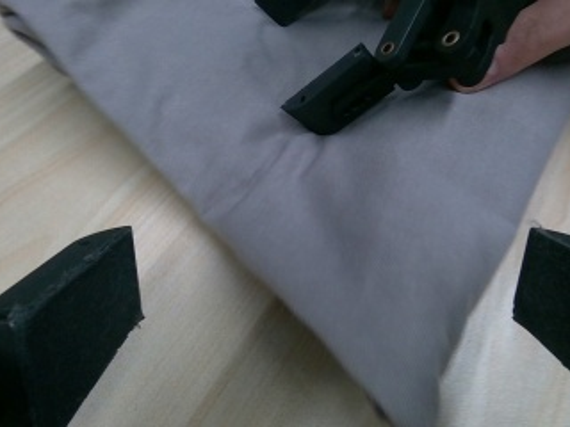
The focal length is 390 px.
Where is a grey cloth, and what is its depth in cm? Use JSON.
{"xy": [366, 216], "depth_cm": 13.4}
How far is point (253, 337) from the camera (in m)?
0.13
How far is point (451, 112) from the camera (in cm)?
15.5
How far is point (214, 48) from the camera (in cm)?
18.0
